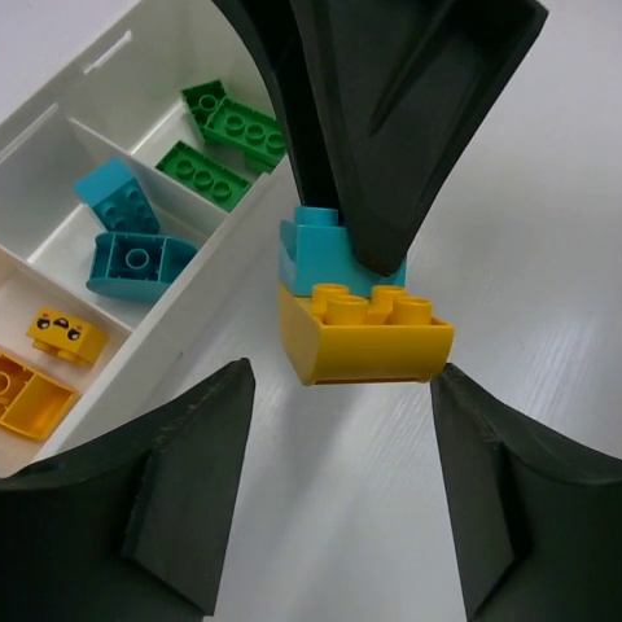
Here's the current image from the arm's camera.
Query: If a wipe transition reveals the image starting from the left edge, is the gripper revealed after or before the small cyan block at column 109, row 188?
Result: after
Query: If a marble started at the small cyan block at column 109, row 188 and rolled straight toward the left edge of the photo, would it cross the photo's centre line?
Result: no
